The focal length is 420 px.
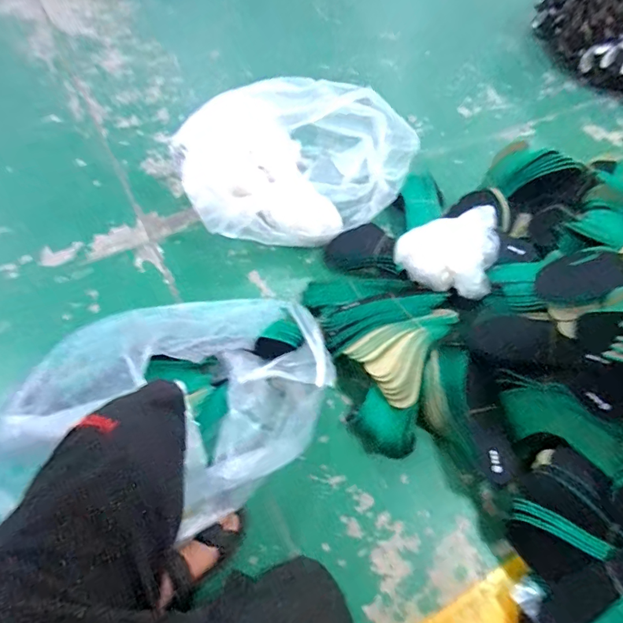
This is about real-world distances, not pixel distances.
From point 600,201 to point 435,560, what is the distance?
884mm

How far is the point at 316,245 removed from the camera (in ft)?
3.67

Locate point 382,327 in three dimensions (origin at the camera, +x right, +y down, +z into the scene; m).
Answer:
(0.149, 0.034, 0.884)

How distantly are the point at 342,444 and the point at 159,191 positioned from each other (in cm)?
94.8

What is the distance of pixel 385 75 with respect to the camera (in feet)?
5.64

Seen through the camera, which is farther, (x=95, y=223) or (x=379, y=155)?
(x=95, y=223)

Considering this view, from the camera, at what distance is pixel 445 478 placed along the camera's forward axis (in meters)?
0.81

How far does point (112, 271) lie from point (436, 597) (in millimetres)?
995

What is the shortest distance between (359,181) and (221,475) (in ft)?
2.80

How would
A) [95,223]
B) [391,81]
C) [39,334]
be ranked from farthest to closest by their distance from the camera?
[391,81]
[95,223]
[39,334]

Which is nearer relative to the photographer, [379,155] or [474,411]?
[474,411]

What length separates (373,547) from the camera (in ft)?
2.48

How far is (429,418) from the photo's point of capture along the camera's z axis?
83.6cm

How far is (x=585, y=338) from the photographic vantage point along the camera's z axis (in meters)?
0.77

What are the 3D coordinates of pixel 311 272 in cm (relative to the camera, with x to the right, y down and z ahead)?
(0.0, -10.2, 110.4)

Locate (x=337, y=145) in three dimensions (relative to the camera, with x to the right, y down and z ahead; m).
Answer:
(0.086, -0.542, 1.384)

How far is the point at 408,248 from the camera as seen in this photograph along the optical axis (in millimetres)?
881

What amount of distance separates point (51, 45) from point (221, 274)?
1488 mm

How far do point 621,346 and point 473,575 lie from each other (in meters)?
0.46

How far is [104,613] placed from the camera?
1.280ft

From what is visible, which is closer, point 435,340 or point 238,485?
point 238,485

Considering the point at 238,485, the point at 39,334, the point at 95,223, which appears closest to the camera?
the point at 238,485

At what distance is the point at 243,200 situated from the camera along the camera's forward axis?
109.8 cm
